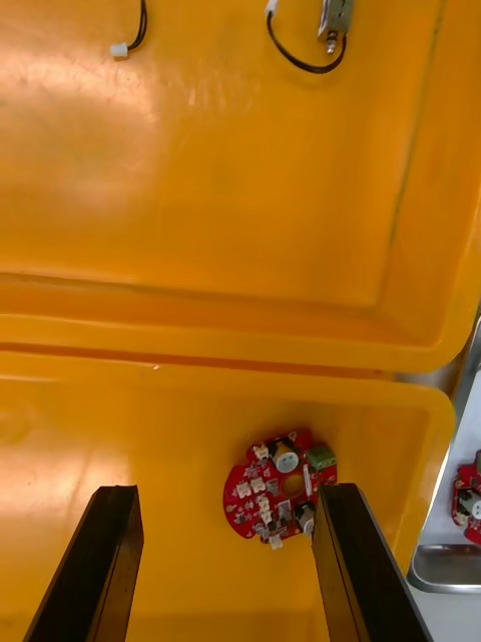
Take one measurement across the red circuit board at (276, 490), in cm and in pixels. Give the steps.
Real size ≈ 9.3 cm
Edges: (252, 537), (308, 429)
Apparent size = √((308 - 252)² + (537 - 429)²) = 122 px
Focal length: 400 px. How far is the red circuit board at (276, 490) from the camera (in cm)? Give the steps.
Distance from the camera = focal length · real size / apparent size = 400 · 9.3 / 122 = 30.5 cm
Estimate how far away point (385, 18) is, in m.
0.228
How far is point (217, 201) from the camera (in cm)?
24.3
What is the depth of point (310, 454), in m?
0.284
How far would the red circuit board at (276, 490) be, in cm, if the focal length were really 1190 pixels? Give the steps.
Distance from the camera = focal length · real size / apparent size = 1190 · 9.3 / 122 = 90.7 cm
